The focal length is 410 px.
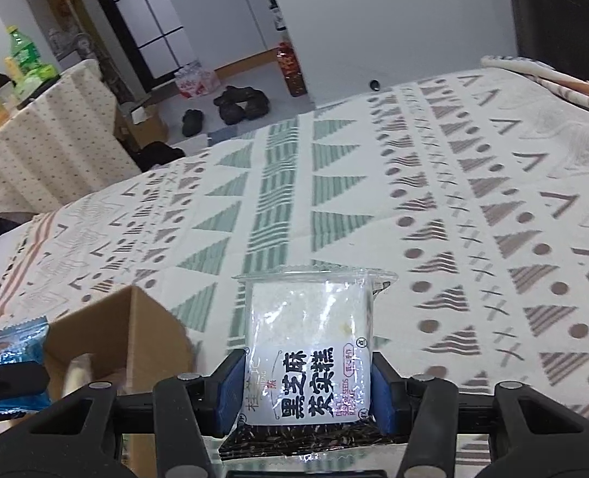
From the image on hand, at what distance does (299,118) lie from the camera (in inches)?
27.29

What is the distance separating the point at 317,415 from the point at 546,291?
26.7 centimetres

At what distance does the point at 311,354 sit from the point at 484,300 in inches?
9.62

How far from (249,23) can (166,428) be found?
111.21 inches

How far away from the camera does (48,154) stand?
918mm

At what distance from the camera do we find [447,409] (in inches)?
2.99

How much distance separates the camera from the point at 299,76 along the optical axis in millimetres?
1889

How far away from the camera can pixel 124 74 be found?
3.064 meters

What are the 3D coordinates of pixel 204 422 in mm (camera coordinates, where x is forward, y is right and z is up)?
(90, -22, -44)

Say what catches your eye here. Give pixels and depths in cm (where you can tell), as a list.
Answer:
- white sesame cake packet (309,337): 12.6 cm
- clothed table (23,142): 85.1 cm
- box (121,332)

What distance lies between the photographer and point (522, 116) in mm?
465

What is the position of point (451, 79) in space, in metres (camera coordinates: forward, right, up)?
(0.610, 0.259, 0.271)

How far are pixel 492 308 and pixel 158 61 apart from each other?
3474mm

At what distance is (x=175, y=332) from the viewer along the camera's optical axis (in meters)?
0.341

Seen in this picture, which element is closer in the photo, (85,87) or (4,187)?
(4,187)

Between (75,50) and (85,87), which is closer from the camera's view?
(85,87)

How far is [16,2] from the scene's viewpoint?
53.03 inches

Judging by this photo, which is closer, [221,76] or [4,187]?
[4,187]
